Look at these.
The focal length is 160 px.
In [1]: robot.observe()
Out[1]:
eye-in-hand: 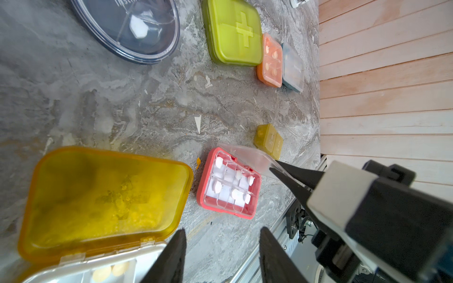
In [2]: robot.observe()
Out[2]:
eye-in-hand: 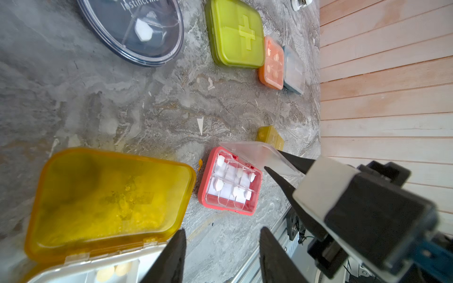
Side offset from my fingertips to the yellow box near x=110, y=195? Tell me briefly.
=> About 3.4 inches left.
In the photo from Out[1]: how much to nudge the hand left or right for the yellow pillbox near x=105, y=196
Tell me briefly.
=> Roughly 3.5 inches left for the yellow pillbox near x=105, y=196.
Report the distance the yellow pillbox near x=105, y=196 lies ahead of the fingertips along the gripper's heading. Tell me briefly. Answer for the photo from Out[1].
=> Looks like 1.2 inches.
